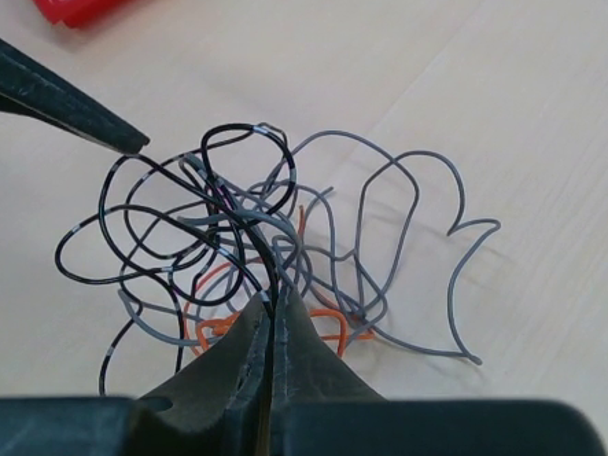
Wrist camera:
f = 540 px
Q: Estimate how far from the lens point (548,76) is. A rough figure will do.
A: 30 cm
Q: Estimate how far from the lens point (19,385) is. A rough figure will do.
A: 26 cm
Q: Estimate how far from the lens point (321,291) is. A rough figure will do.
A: 26 cm
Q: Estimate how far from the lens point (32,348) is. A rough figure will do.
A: 27 cm
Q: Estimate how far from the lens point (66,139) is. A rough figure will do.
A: 35 cm
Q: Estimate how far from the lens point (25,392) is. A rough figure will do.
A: 26 cm
